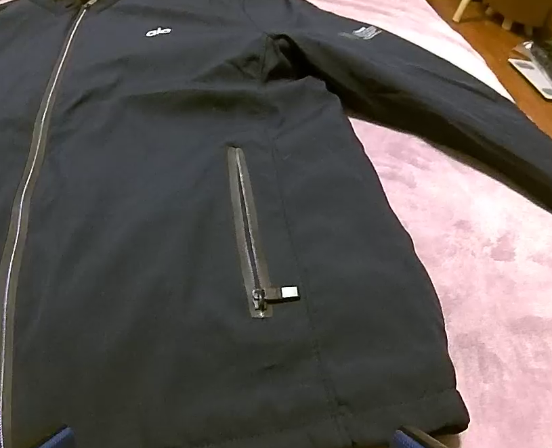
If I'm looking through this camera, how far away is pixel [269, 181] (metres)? 0.437 m
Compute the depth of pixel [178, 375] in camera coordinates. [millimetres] 313 mm
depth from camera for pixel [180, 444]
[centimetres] 28.9 cm
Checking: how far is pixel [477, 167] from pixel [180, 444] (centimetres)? 40.5 cm
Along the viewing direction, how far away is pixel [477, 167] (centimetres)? 50.7 cm
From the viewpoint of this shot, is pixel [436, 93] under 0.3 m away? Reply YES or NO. NO
